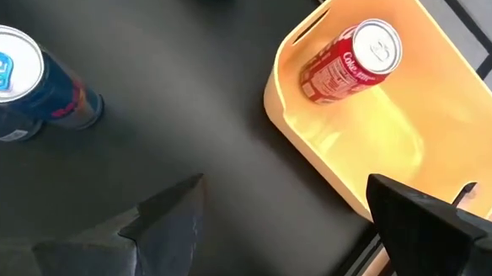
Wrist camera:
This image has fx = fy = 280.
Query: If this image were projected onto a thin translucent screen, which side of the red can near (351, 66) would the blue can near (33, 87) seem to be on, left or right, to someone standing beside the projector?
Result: left
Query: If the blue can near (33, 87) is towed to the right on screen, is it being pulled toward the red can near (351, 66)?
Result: yes
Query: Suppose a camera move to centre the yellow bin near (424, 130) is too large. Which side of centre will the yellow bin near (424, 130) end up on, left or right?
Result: left
